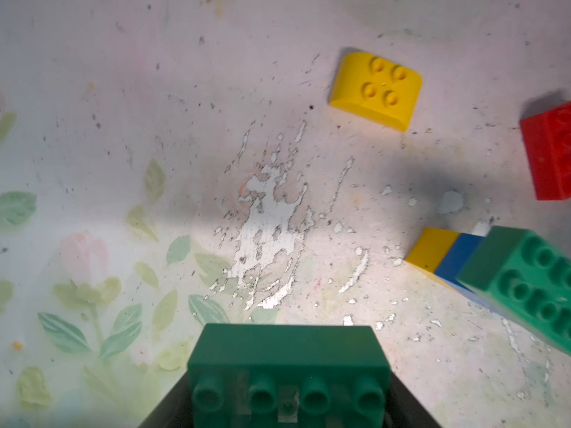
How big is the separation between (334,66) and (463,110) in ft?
0.35

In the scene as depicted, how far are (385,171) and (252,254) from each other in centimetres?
12.3

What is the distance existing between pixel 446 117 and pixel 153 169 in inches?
9.09

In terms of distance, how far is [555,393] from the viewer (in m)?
0.21

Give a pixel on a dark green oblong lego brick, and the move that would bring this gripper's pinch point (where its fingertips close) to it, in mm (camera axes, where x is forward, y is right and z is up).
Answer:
[288, 365], offset (-28, 0, 17)

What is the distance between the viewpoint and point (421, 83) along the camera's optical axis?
0.18m

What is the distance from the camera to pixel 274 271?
0.640 ft

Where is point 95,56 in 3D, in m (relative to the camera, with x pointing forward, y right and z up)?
(0.183, -0.138, 0.107)

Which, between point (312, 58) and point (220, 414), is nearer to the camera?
point (220, 414)

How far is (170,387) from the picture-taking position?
200mm

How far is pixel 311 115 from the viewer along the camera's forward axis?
18.9 cm

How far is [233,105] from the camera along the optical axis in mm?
187

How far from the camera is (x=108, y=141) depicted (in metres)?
0.19

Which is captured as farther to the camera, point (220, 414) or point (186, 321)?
point (186, 321)

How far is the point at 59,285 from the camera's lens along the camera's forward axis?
193 millimetres

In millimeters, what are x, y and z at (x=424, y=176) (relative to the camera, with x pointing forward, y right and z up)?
(193, 112, 28)

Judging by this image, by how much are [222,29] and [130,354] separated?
0.25m

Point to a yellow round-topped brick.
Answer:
(375, 89)
